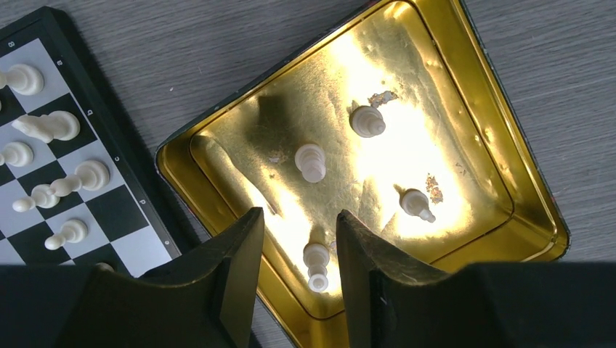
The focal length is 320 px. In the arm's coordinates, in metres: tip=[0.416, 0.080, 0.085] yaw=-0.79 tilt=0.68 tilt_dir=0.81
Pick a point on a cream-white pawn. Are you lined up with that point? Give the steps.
Cream-white pawn: at (16, 154)
Where the gripper would land if lowered straight down: (301, 185)
Offset right in the image ~ -0.175 m
Offset up in the image ~ 0.023 m
Image right, in the arm's axes = (cos(yaw), sin(yaw)) = (cos(-0.79), sin(-0.79)) = (0.704, -0.710)
Image up, in the arm's axes = (-sin(yaw), cos(yaw)) = (0.710, 0.704)
Move = offset right * image right + offset up * image up = -0.175 * (0.704, -0.710) + 0.023 * (0.710, 0.704) = (-0.107, 0.140) m
New position = tip + move = (0.416, 0.080) + (-0.107, 0.140) = (0.309, 0.220) m
Distance to move = sqrt((-0.107)**2 + 0.140**2) = 0.176 m
Lined up (within 0.02 m)? 0.176 >= 0.02, so no
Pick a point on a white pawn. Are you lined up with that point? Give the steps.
White pawn: at (73, 230)
Where the gripper would land if lowered straight down: (301, 185)
Offset right in the image ~ -0.148 m
Offset up in the image ~ -0.028 m
Image right, in the arm's axes = (cos(yaw), sin(yaw)) = (cos(-0.79), sin(-0.79)) = (0.704, -0.710)
Image up, in the arm's axes = (-sin(yaw), cos(yaw)) = (0.710, 0.704)
Move = offset right * image right + offset up * image up = -0.148 * (0.704, -0.710) + (-0.028) * (0.710, 0.704) = (-0.124, 0.085) m
New position = tip + move = (0.416, 0.080) + (-0.124, 0.085) = (0.292, 0.165) m
Distance to move = sqrt((-0.124)**2 + 0.085**2) = 0.150 m
Lined up (within 0.02 m)? 0.150 >= 0.02, so no
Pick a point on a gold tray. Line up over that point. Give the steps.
Gold tray: at (399, 61)
Where the gripper would land if lowered straight down: (301, 185)
Offset right in the image ~ 0.061 m
Offset up in the image ~ 0.080 m
Image right, in the arm's axes = (cos(yaw), sin(yaw)) = (cos(-0.79), sin(-0.79)) = (0.704, -0.710)
Image up, in the arm's axes = (-sin(yaw), cos(yaw)) = (0.710, 0.704)
Move = offset right * image right + offset up * image up = 0.061 * (0.704, -0.710) + 0.080 * (0.710, 0.704) = (0.100, 0.013) m
New position = tip + move = (0.416, 0.080) + (0.100, 0.013) = (0.516, 0.093) m
Distance to move = sqrt(0.100**2 + 0.013**2) = 0.101 m
Lined up before the move (within 0.02 m)? 0.101 >= 0.02, so no
